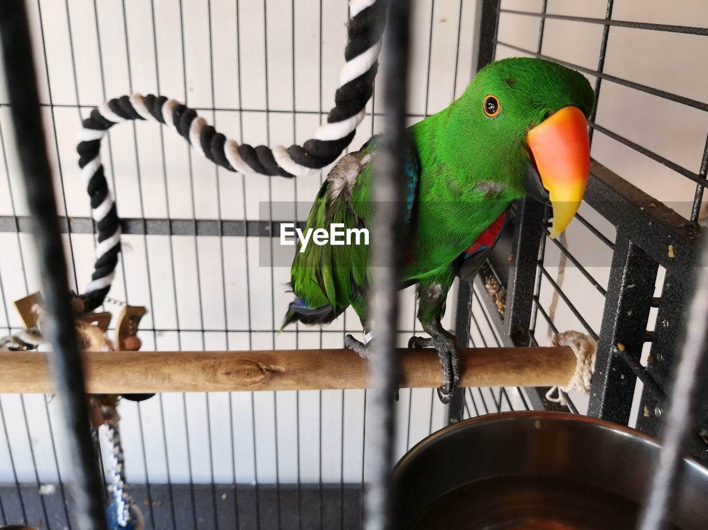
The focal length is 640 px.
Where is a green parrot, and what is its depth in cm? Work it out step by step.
Position in the image: (451, 195)
Edges: (283, 326), (585, 79)
Span in pixels = sqrt((585 - 283)^2 + (326 - 79)^2) = 390 px
Real span ≈ 26.0 cm
Depth = focal length * real span / span in pixels = 640 * 26.0 / 390 = 42.7 cm
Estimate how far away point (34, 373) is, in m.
0.41
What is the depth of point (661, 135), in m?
0.56
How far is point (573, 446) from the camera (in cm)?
31.8
